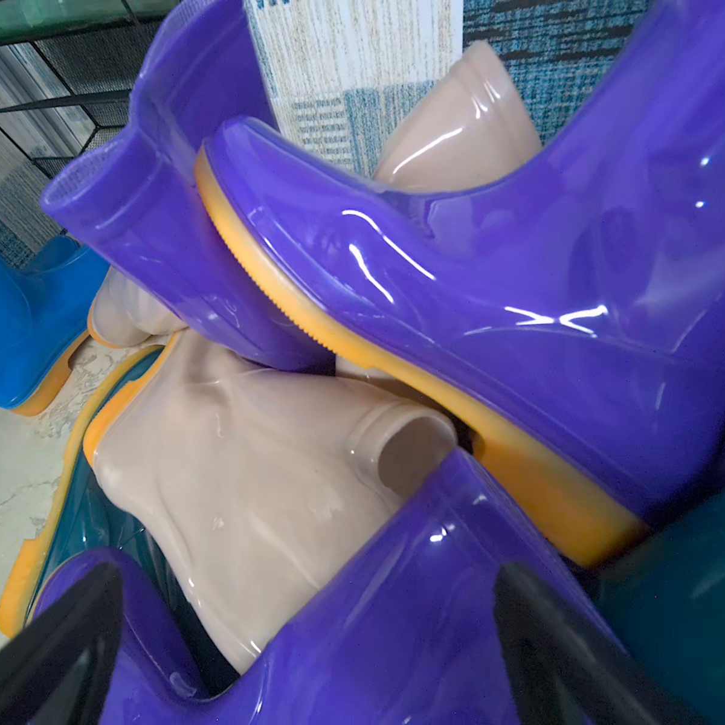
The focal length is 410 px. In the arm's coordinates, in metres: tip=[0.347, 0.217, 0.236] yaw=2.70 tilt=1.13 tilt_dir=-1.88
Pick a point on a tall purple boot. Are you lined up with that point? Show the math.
Tall purple boot: pixel (386, 653)
Where the gripper would land if it went straight down: (364, 628)
Offset right in the image ≈ 0.007 m
Offset up in the image ≈ -0.008 m
Image right, in the arm's axes = (cos(yaw), sin(yaw)) = (cos(2.70), sin(2.70)) = (-0.904, 0.427)
Image up, in the arm's axes = (-sin(yaw), cos(yaw)) = (-0.427, -0.904)
Move = offset right × image right + offset up × image up = 0.007 × (-0.904, 0.427) + (-0.008) × (-0.427, -0.904) = (-0.003, 0.010) m
Target = tip + move = (0.347, 0.217) + (-0.003, 0.010) = (0.344, 0.227) m
Distance to move = √((-0.003)² + 0.010²) = 0.010 m
Lined up (within 0.02 m)? 0.010 < 0.02, so yes
